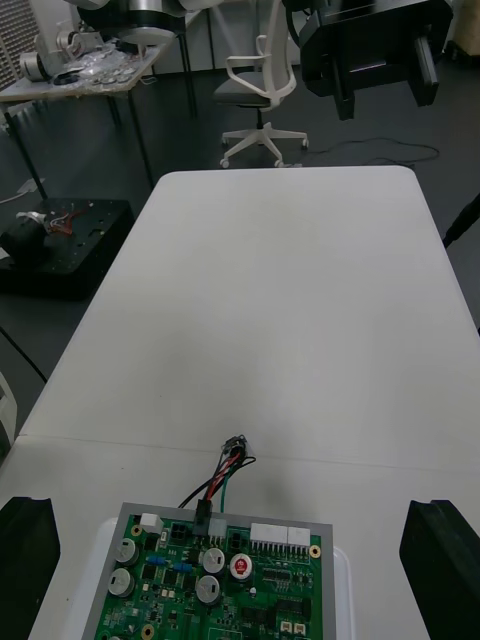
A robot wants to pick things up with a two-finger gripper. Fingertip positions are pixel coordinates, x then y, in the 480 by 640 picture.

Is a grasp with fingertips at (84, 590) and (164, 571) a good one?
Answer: Yes

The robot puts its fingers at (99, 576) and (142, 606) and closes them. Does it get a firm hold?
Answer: Yes

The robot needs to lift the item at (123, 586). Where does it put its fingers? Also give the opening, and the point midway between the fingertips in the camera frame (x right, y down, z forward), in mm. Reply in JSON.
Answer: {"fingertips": [[87, 609], [161, 562]], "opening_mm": 65, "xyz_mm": [-90, 217, 318]}

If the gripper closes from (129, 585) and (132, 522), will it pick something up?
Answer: No

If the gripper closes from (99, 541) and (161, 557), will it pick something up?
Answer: Yes

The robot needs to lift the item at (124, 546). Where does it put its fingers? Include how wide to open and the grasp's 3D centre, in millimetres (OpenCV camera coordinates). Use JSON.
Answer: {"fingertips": [[94, 555], [163, 551]], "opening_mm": 61, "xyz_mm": [-90, 199, 334]}

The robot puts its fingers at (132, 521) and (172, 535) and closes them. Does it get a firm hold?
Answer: Yes

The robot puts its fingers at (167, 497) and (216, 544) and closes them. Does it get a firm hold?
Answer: No

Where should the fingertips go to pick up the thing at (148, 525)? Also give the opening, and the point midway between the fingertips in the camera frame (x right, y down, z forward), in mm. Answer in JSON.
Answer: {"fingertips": [[150, 545], [157, 506]], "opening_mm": 32, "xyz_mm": [-71, 180, 345]}

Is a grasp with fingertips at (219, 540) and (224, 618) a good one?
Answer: Yes

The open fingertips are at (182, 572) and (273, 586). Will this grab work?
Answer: Yes

